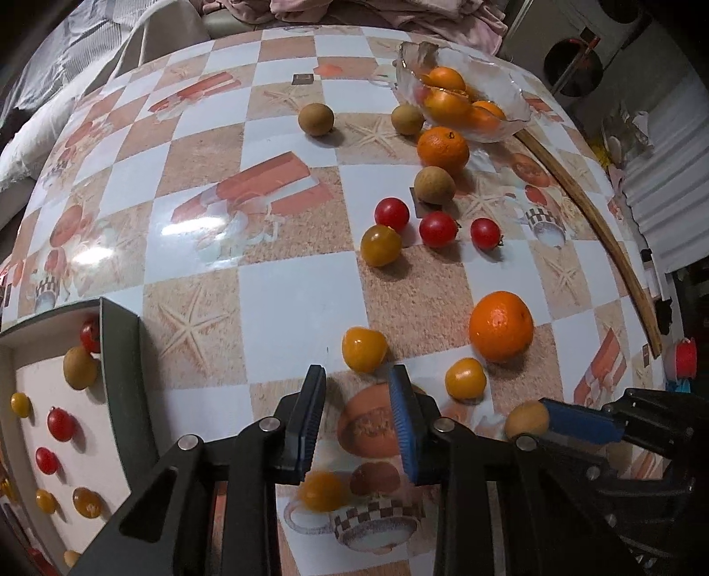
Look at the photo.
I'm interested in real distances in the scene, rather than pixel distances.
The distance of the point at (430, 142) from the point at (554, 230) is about 13.1 cm.
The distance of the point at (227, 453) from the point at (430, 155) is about 19.1 cm.
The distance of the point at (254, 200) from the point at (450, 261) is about 12.6 cm.
